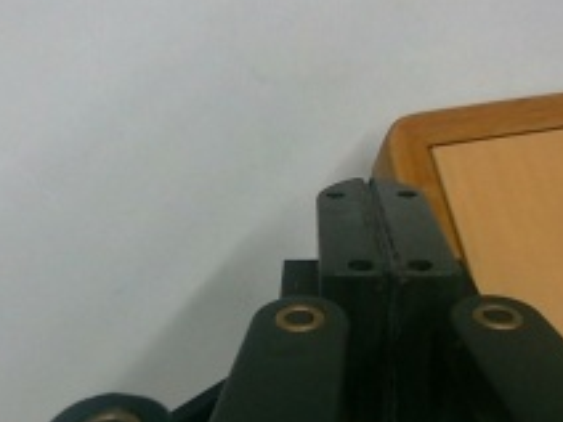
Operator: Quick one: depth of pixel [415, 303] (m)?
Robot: 0.081 m
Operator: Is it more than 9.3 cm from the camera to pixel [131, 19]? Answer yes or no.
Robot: Yes
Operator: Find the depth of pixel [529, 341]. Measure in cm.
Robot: 6.9 cm
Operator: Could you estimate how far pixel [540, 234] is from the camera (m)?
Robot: 0.114 m
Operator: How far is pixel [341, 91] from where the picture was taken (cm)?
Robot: 15.7 cm
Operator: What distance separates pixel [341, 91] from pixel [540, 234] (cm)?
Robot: 6.8 cm
